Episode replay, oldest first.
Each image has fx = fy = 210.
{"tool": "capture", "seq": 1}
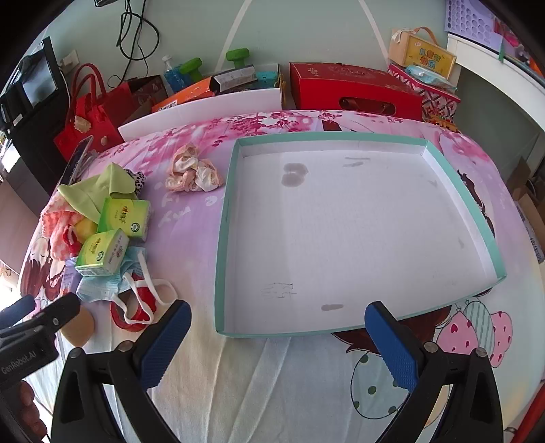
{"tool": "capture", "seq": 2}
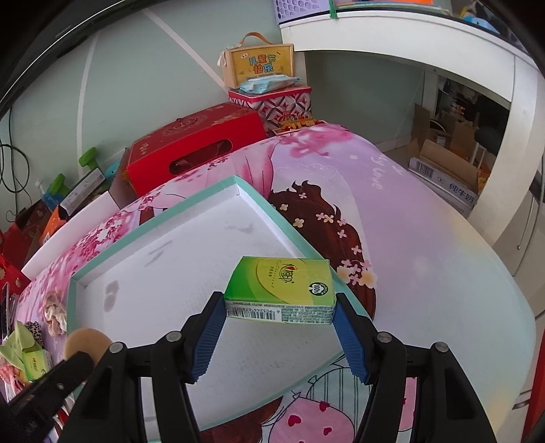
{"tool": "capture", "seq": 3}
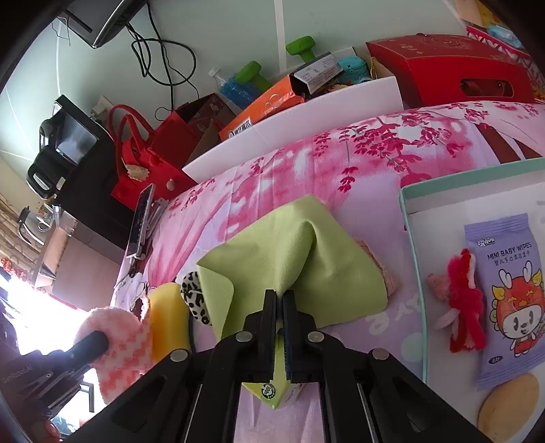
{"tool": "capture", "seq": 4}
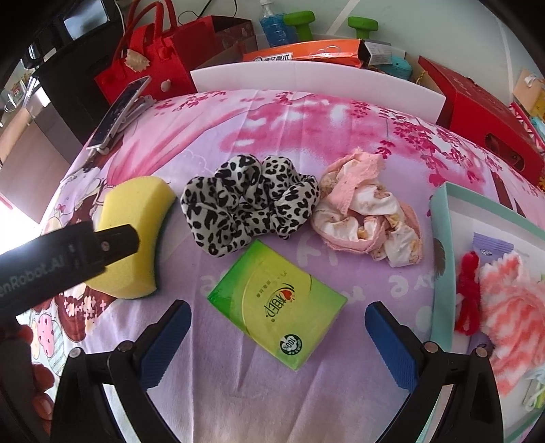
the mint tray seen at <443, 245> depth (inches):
4.4
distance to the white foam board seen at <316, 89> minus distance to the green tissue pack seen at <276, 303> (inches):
5.4
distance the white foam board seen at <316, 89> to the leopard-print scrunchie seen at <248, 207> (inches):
9.2
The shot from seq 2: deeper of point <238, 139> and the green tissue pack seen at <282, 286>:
point <238, 139>
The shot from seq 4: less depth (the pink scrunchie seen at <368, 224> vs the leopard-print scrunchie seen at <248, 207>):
pink scrunchie
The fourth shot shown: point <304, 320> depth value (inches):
3.9
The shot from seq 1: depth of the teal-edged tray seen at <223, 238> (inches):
7.1
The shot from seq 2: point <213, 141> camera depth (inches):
16.6
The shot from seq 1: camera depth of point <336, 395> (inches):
4.9
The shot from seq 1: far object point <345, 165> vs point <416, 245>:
point <345, 165>
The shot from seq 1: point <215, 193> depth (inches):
9.5
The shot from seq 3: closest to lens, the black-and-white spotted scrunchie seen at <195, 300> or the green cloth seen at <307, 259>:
green cloth
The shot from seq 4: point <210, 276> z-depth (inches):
5.4
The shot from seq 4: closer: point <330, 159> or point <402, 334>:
point <402, 334>
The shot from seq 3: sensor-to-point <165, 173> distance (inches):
16.3
